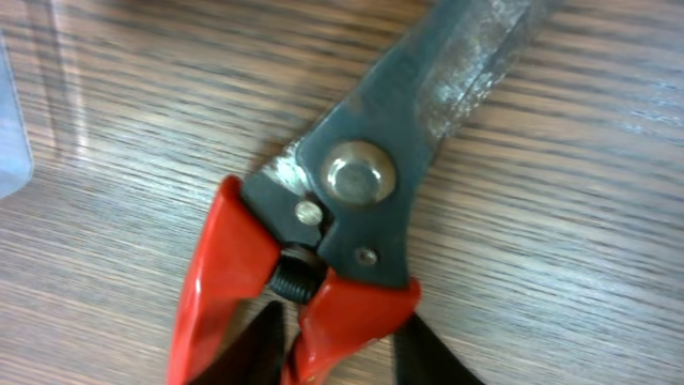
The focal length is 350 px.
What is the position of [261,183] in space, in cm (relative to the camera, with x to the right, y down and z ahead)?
(-1.7, -0.2, 7.6)

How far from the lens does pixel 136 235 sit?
104 mm

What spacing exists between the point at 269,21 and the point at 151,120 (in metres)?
0.039

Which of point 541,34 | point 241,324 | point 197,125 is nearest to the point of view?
point 541,34

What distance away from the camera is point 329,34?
6.9 cm

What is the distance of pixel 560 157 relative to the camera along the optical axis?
2.85 inches

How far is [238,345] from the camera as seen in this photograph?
66 mm

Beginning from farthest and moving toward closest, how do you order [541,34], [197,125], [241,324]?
1. [241,324]
2. [197,125]
3. [541,34]

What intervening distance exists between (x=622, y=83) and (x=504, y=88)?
2.1 centimetres

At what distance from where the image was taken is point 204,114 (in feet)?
0.269

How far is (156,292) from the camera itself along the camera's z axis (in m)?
0.114

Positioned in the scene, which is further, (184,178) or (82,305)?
(82,305)

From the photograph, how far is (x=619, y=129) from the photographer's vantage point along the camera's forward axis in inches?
2.68

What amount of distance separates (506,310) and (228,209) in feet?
0.251

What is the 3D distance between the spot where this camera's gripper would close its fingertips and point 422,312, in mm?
24

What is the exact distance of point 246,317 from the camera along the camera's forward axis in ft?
0.341

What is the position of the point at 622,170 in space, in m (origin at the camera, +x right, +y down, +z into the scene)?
(0.059, -0.004, 0.071)

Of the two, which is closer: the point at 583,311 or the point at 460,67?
the point at 460,67

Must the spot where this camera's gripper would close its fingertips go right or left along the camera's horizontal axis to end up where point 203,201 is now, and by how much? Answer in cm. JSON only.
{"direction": "left", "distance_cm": 3.6}

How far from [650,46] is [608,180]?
0.026 metres

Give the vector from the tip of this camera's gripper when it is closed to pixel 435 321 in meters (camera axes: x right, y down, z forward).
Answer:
(0.028, 0.002, 0.004)

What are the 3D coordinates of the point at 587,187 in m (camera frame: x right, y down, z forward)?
(0.054, -0.001, 0.074)

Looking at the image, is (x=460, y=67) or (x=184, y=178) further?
(x=184, y=178)

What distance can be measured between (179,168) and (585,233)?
0.328 feet

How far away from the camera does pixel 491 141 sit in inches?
2.88

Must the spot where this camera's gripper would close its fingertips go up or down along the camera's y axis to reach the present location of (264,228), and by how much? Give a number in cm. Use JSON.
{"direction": "up", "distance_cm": 2.6}
